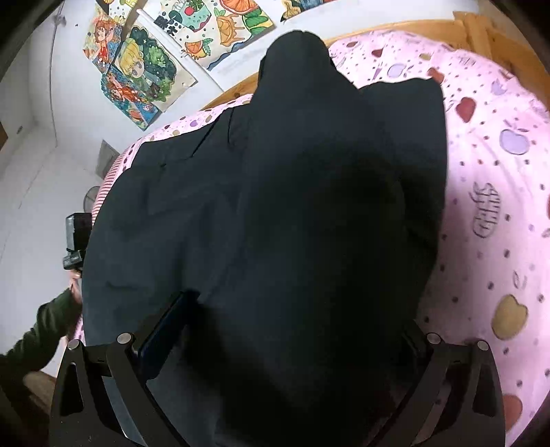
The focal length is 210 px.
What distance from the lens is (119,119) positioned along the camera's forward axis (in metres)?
0.746

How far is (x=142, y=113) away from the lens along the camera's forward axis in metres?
0.681

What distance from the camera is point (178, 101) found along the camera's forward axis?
60.3cm

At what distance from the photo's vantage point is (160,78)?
50.7cm

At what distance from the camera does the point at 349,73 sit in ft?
0.523

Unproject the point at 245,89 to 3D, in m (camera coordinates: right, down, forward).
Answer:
(-0.081, -0.368, 0.457)

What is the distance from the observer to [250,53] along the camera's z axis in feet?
1.326

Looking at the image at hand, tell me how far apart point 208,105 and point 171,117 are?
0.918ft

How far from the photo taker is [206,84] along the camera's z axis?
1.717ft

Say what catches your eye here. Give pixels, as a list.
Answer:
- pink sheet [481,172]

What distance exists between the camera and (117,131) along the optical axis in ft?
2.794

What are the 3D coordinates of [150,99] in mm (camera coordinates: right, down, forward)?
(-493, -520, 602)

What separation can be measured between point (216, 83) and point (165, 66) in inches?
8.12

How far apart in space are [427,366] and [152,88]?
0.924m

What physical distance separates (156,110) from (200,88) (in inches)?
9.98
